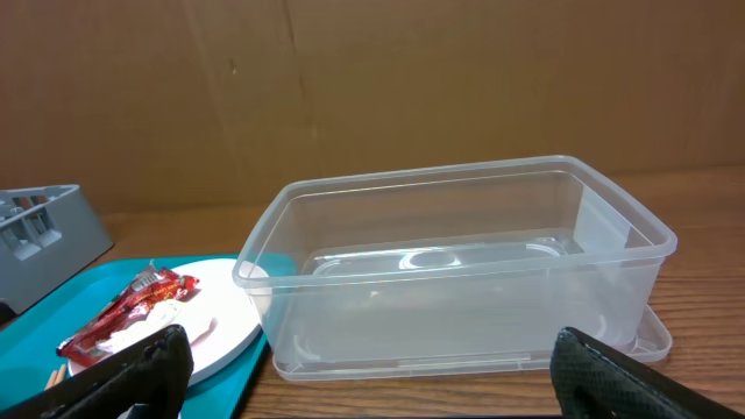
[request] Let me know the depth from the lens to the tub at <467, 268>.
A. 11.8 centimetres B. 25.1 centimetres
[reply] B.
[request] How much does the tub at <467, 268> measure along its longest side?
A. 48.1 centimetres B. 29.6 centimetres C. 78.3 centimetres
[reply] B.
